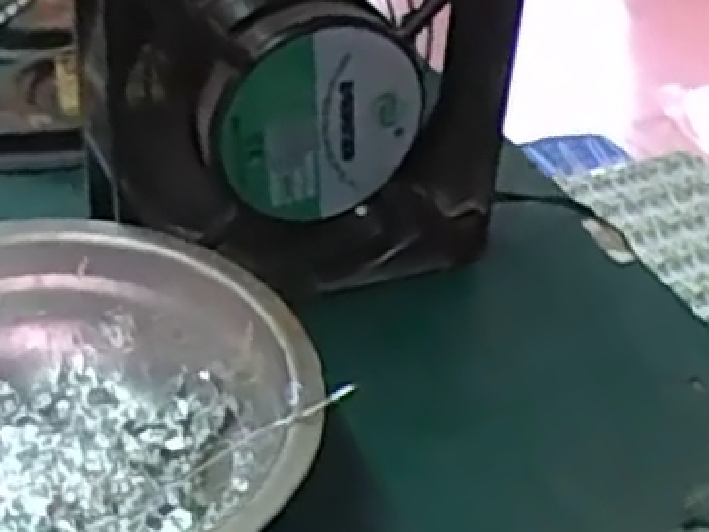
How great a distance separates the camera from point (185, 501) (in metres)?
0.282

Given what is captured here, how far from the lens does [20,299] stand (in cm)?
31.0

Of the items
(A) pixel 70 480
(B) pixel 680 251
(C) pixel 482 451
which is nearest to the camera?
(A) pixel 70 480

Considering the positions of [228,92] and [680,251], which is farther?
[680,251]

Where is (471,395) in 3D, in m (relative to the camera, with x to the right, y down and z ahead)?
(0.031, 0.035, 0.321)

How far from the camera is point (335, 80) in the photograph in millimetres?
317

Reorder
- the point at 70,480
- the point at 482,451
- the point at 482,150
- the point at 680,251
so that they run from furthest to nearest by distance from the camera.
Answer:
the point at 680,251 > the point at 482,150 > the point at 482,451 > the point at 70,480

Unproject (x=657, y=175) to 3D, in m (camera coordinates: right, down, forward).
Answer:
(0.235, -0.070, 0.933)

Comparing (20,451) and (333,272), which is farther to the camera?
(333,272)

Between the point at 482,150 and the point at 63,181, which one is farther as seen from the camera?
the point at 63,181

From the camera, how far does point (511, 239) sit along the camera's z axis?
397 millimetres

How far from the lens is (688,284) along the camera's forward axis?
800 mm

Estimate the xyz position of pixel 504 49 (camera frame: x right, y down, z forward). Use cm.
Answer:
(4.2, -6.2, 33.8)

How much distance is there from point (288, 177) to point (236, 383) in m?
0.066

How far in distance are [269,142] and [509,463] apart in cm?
10.6

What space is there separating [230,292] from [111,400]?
0.141 ft

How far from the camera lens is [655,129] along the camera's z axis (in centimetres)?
261.2

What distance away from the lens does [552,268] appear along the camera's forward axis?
1.268ft

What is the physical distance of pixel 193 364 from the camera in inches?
12.04

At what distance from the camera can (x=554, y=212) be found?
0.406 meters

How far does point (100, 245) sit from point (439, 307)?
10.8 cm

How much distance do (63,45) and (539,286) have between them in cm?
24.1

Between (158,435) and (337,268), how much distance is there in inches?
3.60
